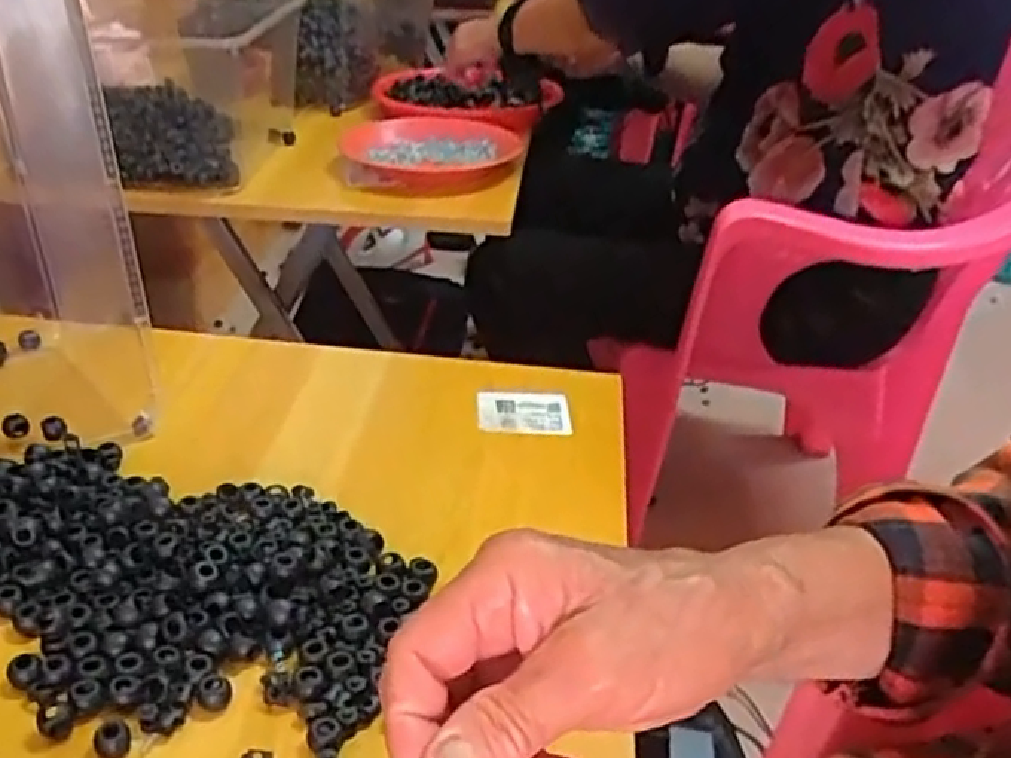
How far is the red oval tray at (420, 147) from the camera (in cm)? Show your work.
Edges: (340, 146), (522, 146)
True size ≈ 20.2 cm
Size in pixels = 522 − 340 = 182 px
Focal length ≈ 910 px
Depth = focal length × true size ÷ size in pixels = 910 × 20.2 ÷ 182 = 101.0 cm
